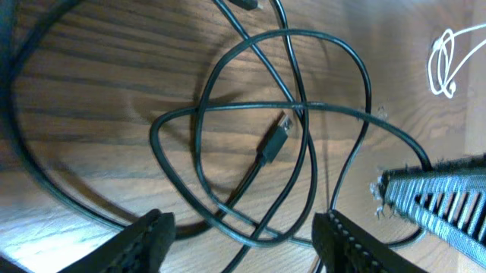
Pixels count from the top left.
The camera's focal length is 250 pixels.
Tell me if the black USB plug at x=269, y=148 is wider than 1 inch.
no
